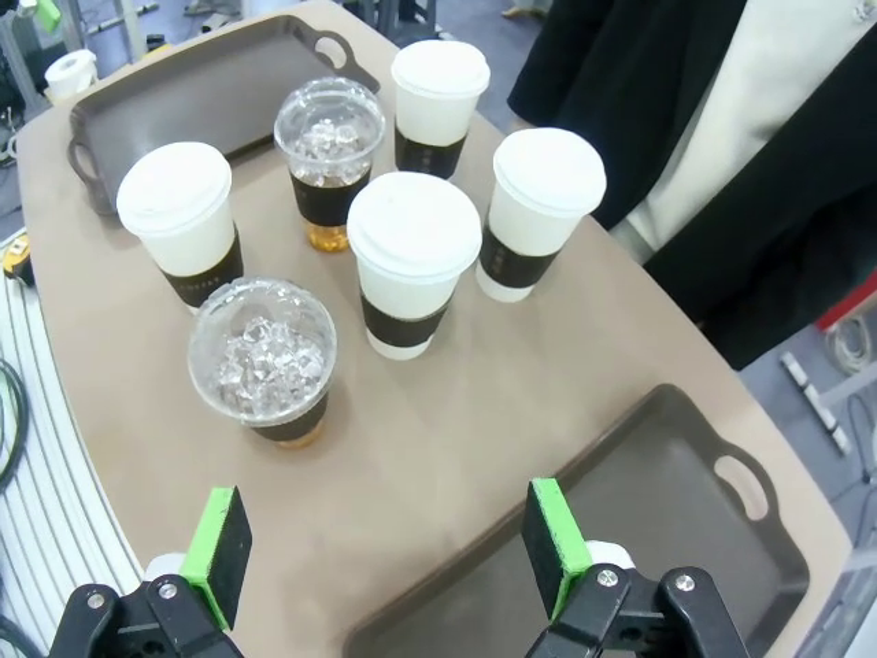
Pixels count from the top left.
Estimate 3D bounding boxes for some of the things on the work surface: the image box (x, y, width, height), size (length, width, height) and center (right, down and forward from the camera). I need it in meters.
clear plastic iced cup: [188, 278, 149, 169], [0.088, 0.087, 0.159], [-0.113, 0.047, 0.339] m
white paper coffee cup: [348, 173, 133, 188], [0.083, 0.076, 0.169], [-0.026, -0.032, 0.388] m

